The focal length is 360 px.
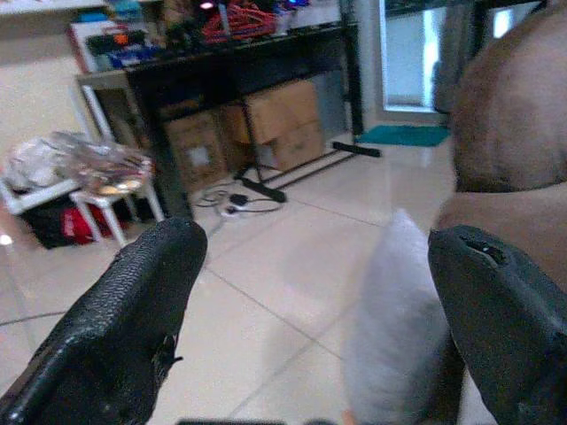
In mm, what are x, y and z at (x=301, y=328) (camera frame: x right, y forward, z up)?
(34, 976, -318)

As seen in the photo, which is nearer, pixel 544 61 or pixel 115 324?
pixel 115 324

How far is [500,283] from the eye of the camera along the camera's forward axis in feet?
0.23

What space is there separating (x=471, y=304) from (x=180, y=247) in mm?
67

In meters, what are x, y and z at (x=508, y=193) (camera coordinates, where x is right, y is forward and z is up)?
(0.413, 0.677, 0.034)

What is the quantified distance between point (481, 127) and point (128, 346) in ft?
2.40

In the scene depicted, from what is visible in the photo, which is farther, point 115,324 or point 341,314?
point 341,314

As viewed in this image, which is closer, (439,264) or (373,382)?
(439,264)

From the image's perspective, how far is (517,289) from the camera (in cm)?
6.7

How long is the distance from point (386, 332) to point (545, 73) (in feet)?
1.78

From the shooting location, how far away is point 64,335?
0.06 m

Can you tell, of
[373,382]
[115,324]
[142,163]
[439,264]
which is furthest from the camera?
[142,163]

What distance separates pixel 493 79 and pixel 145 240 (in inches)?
29.34

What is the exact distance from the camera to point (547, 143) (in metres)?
0.67

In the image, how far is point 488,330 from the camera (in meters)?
0.08

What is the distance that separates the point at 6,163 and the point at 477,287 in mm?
2021

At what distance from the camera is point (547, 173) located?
69.2 centimetres

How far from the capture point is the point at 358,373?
665mm

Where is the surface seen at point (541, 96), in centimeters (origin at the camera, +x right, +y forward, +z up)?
(45.7, 65.1, 20.8)

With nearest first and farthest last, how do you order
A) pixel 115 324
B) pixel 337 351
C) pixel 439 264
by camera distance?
pixel 115 324 < pixel 439 264 < pixel 337 351

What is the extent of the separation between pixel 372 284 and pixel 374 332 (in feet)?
0.26

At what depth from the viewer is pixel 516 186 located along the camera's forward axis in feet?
2.25

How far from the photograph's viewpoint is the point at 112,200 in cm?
145.0
